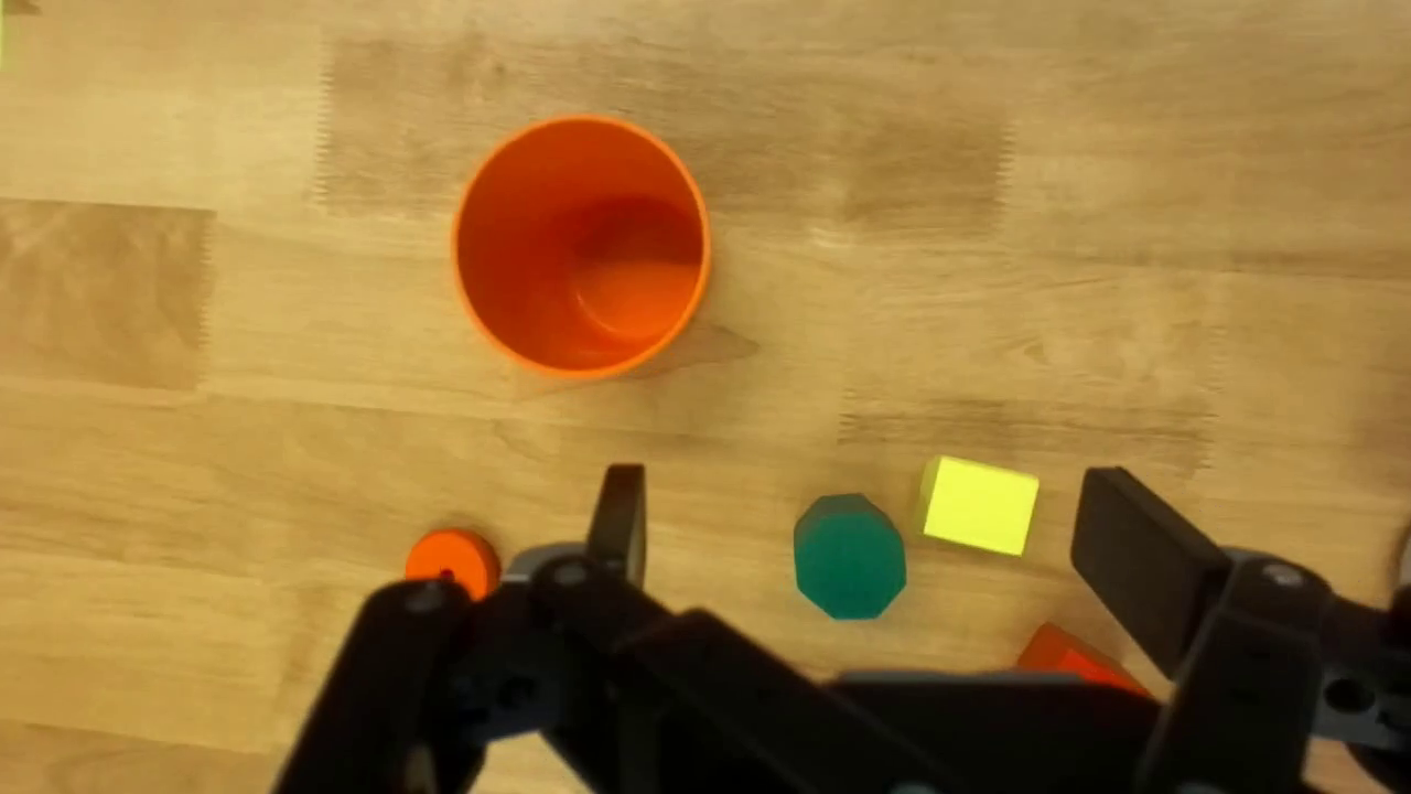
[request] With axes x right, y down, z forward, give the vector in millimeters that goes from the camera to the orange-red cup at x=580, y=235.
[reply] -50, -65, 314
